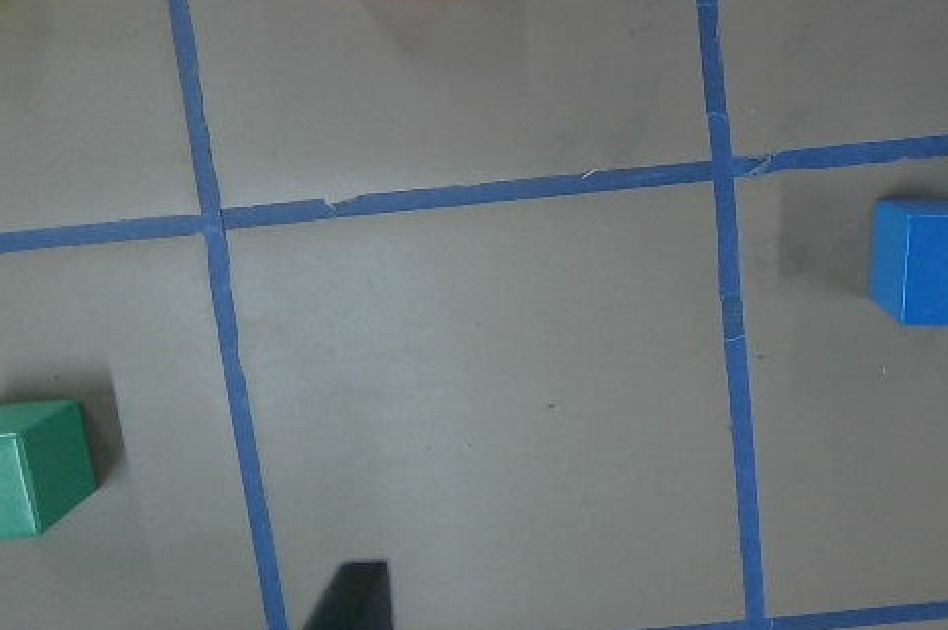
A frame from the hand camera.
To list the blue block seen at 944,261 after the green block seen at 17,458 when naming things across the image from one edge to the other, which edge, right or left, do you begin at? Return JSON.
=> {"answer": "left"}
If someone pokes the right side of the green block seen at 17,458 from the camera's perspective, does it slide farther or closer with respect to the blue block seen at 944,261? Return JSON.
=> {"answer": "farther"}
